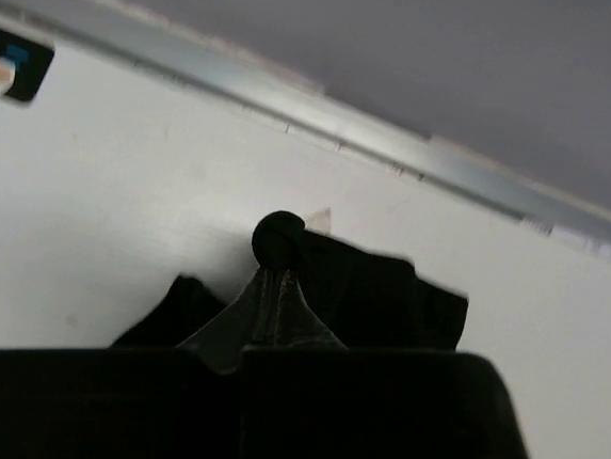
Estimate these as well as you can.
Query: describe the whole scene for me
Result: A dim, slightly blurry view of a pale surface with a dark, bunched-up item in the middle, right by the black gripper at the bottom edge. A shiny metal strip runs diagonally across the upper part, with a plain grey area beyond it. Part of a small dark object with a blue patch shows at the left edge.
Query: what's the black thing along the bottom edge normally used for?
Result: gripping and picking things up
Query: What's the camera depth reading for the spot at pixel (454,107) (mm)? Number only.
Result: 221
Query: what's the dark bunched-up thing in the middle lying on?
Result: a pale, whitish surface
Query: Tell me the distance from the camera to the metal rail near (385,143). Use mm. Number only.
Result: 237
